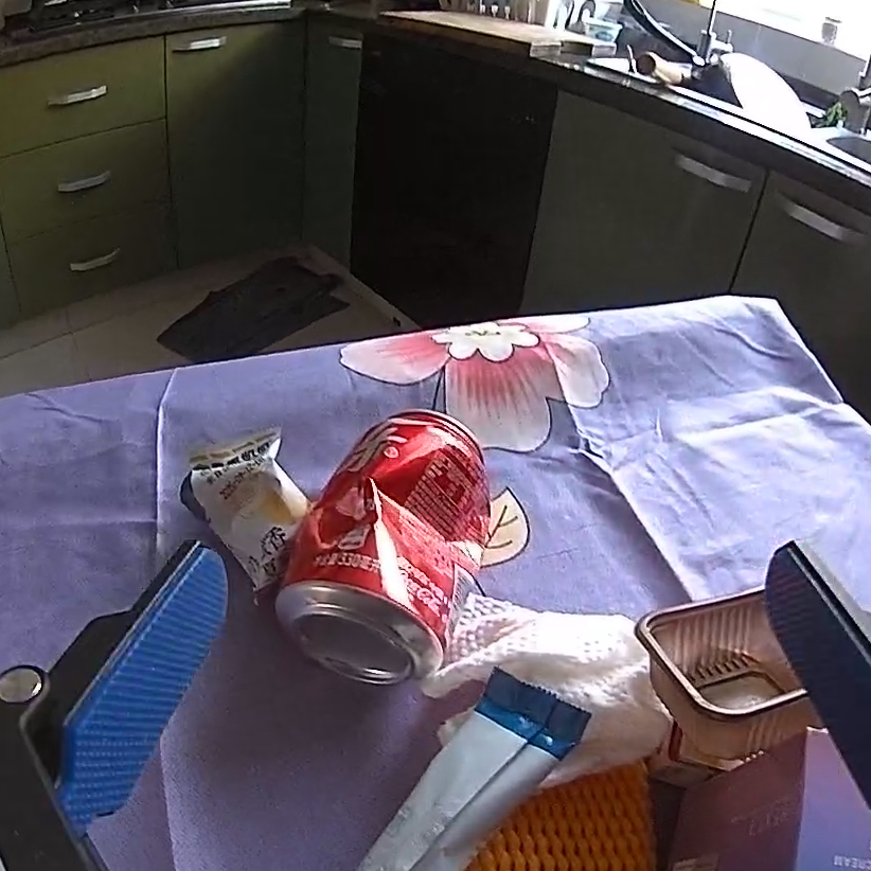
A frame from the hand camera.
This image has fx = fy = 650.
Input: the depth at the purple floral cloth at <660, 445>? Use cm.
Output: 38.1
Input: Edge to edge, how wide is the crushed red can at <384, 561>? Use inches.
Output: 2.8
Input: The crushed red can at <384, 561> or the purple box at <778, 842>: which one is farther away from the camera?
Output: crushed red can
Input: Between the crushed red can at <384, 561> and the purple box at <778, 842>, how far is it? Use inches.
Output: 6.3
